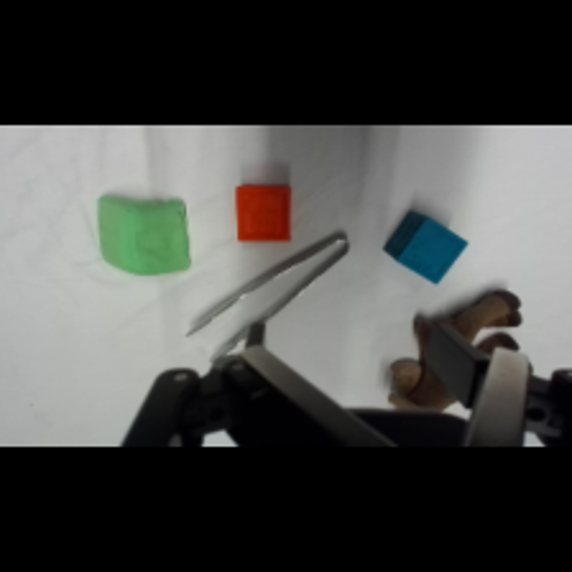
How far should the jaws open to grab the blue cube? 69mm.
Range to the blue cube? 336mm.
